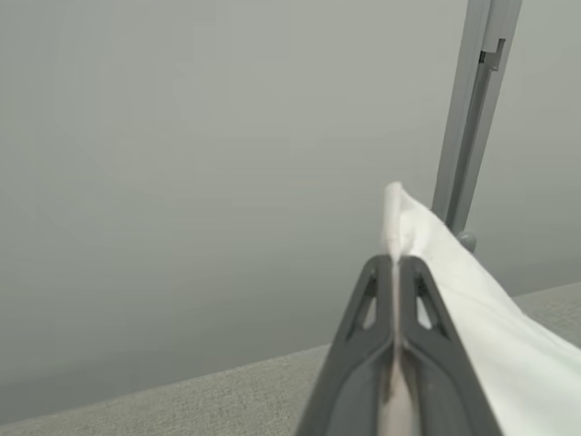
In terms of distance from the camera, does the surface at <134, 72> exceed the surface at <217, 419>? Return a boolean.
True
Distance of the surface at <295, 34> from the lens (inches)? Digits only.
14.4
The surface at <244, 95> is how far from the camera (inches)? Digits only.
15.1
Compare the surface at <7, 174> with the surface at <294, 373>: which one is closer to the camera?
surface at <294, 373>
how far apart the surface at <54, 131> and the surface at <134, 72>
Report lengths in inches. Digits only.
2.8
Quick one: depth of the surface at <54, 131> (inches)? Digits only.
14.6
Any idea how far the surface at <217, 419> is from the surface at <244, 95> (inches)? Digits only.
9.7
